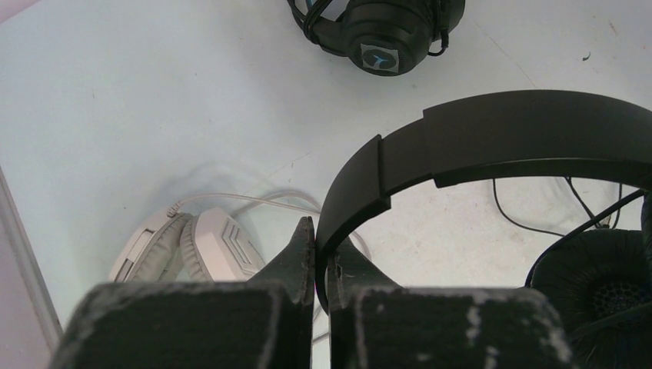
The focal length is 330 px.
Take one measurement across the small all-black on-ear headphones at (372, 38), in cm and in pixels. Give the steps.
Physical size ≈ 15.8 cm
Opposite edges: (307, 38), (448, 38)
Size in the image = 448 - 307 = 141 px
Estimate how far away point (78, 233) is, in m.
0.438
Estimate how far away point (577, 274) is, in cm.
16.1
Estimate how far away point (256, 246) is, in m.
0.411
